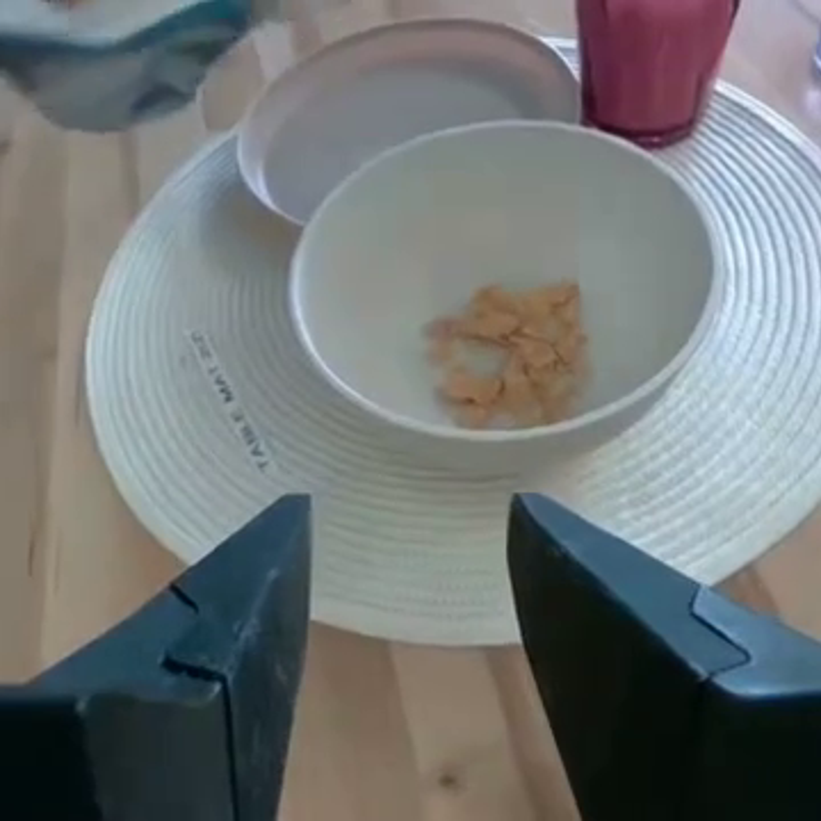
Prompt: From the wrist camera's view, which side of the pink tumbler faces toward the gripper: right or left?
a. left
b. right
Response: a. left

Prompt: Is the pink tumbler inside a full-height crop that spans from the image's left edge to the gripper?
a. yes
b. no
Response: b. no

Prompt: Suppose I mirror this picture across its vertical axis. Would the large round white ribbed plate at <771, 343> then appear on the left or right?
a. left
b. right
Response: a. left

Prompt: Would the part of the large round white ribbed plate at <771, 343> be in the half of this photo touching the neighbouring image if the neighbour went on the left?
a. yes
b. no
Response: b. no

